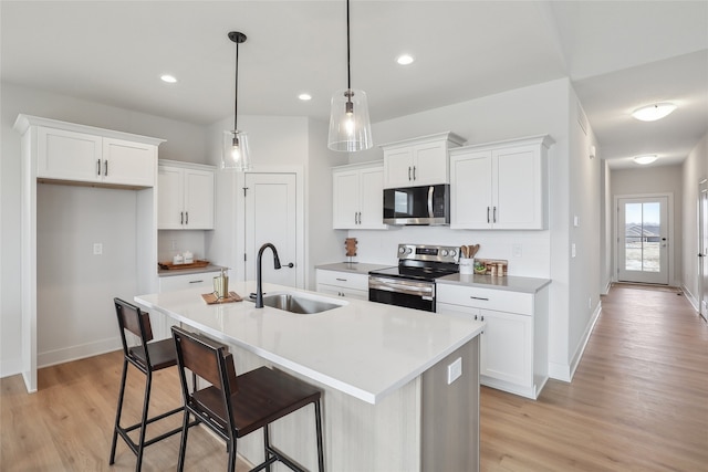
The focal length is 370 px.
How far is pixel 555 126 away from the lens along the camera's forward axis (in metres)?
3.33

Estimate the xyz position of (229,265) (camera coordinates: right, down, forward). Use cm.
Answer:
(-148, 35, 441)

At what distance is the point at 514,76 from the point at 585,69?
563 millimetres

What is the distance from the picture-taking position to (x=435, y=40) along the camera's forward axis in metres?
2.65

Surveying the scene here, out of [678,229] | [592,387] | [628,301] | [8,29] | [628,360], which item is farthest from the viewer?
[678,229]

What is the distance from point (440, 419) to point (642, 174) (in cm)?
920

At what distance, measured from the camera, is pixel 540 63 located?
9.78 ft

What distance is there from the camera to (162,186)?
4.15 m

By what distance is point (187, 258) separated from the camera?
439 centimetres

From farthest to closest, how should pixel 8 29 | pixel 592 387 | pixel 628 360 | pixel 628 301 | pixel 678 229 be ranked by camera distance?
pixel 678 229
pixel 628 301
pixel 628 360
pixel 592 387
pixel 8 29

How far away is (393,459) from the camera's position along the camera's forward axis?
1485 mm

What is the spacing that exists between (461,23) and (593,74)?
57.8 inches

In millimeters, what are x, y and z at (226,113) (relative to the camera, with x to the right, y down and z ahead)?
(-1487, -1429, 4328)

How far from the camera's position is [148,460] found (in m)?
2.20

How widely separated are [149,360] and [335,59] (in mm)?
2491

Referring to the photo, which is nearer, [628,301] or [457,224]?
[457,224]

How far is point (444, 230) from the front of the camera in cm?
400

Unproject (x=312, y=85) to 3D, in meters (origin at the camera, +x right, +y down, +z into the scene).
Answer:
(-0.39, -1.41, 3.50)

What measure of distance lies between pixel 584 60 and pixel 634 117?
1.79 m

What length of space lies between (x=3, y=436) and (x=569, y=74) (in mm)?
5017

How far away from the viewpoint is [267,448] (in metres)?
1.99

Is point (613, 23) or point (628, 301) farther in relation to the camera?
point (628, 301)

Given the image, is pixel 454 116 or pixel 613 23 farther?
pixel 454 116
